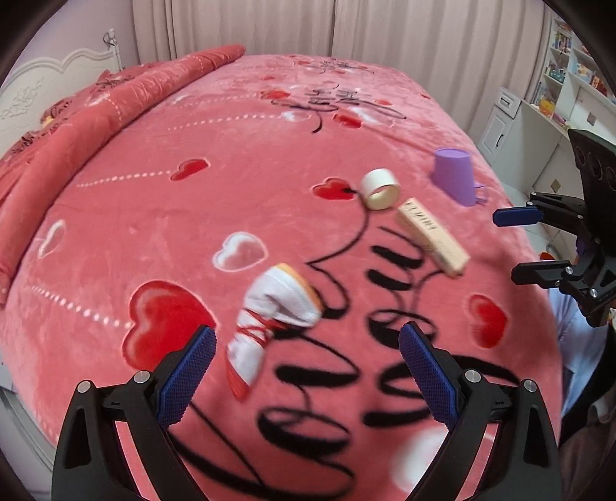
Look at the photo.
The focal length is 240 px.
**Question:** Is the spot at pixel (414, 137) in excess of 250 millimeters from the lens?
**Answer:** Yes

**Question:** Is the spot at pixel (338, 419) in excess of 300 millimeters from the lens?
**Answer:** No

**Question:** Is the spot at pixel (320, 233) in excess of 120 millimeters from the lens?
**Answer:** Yes

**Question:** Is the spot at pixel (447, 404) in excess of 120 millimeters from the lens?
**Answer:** No

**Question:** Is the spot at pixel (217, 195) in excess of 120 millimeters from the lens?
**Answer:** Yes

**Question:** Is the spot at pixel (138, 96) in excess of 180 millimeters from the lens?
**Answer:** Yes

